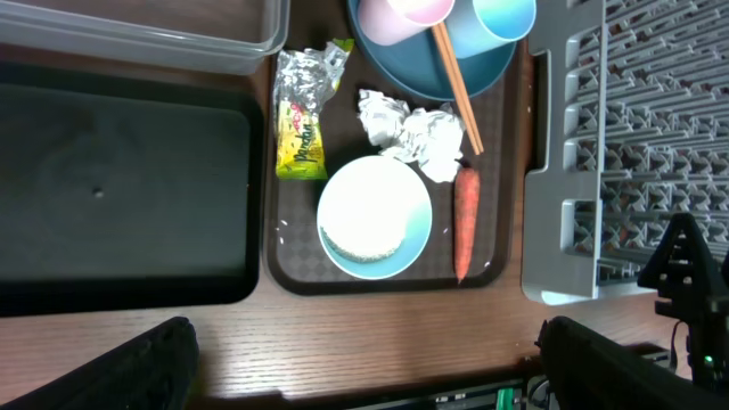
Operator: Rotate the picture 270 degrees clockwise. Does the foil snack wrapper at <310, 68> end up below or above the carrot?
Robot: Below.
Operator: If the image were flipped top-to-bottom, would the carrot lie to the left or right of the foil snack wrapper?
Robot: Right.
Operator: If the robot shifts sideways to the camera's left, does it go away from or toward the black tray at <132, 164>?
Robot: Toward.
